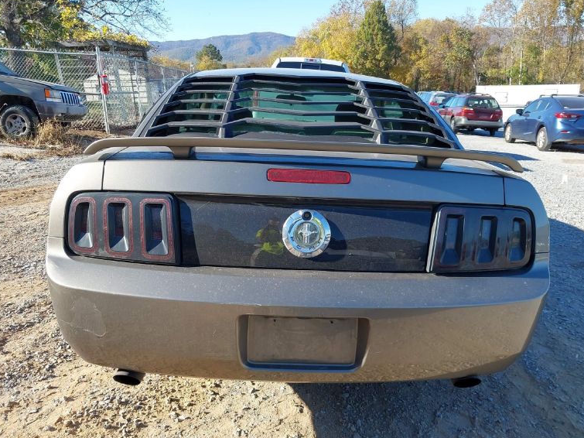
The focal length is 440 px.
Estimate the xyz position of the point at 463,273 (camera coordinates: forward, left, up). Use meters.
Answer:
(1.71, -0.67, -0.21)

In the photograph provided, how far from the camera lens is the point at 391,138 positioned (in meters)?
2.65

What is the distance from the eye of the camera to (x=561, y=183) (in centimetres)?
825

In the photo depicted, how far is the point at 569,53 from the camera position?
47057 millimetres

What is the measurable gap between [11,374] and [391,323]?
83.7 inches

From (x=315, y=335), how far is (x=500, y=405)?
4.40 feet

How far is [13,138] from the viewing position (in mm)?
10151

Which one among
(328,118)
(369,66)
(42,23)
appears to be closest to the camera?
(328,118)

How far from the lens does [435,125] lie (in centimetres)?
272

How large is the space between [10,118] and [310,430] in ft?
35.5

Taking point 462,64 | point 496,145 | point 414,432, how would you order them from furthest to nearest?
point 462,64 → point 496,145 → point 414,432

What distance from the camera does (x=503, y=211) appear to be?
1749mm

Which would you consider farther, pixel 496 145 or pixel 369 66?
pixel 369 66

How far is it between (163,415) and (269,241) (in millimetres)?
1163

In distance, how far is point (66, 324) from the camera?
1730mm

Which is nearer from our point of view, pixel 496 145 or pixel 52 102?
pixel 52 102

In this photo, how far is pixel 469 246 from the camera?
1716mm

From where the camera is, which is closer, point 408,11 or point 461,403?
point 461,403

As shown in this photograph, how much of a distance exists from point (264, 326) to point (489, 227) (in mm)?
961

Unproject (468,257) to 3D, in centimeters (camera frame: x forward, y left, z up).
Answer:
(171, -68, -15)

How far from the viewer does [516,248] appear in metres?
1.78

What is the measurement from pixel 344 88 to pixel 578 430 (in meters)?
2.34

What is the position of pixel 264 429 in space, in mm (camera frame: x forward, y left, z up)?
(2120, 133, -1013)
